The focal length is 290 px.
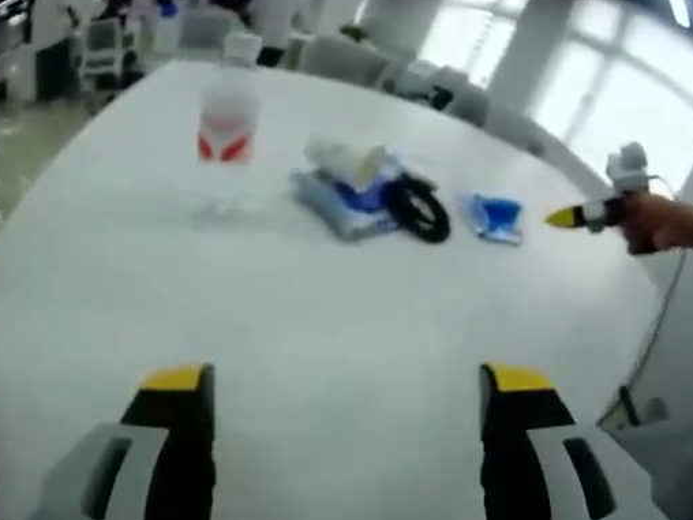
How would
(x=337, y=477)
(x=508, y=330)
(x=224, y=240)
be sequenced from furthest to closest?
(x=508, y=330) > (x=224, y=240) > (x=337, y=477)

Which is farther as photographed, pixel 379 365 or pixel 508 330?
pixel 508 330

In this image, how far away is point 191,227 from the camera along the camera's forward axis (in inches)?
9.95

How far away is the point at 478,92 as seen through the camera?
1908 mm

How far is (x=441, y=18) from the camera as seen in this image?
3052 millimetres

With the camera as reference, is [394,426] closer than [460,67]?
Yes

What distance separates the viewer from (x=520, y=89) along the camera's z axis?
2.21 m

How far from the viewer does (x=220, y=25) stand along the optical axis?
4.944ft

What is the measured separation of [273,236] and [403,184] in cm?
20.7

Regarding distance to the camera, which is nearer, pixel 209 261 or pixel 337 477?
pixel 337 477

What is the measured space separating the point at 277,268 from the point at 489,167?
74.7 centimetres

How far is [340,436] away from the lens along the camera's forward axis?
0.564 feet

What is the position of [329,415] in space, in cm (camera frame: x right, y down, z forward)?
(-1.2, 10.8, 18.1)

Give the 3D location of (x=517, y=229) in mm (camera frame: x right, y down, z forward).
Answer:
(325, -54, 480)

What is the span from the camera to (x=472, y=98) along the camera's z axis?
1.93 metres

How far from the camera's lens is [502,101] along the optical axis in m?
2.45

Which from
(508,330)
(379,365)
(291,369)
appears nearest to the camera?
(291,369)

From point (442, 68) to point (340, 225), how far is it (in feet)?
10.28

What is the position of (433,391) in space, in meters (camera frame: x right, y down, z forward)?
(0.072, 0.110, 0.218)

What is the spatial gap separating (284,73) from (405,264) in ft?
2.75

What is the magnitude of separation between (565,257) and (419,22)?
4.90m

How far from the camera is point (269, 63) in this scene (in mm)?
1957

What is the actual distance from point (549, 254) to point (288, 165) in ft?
1.72
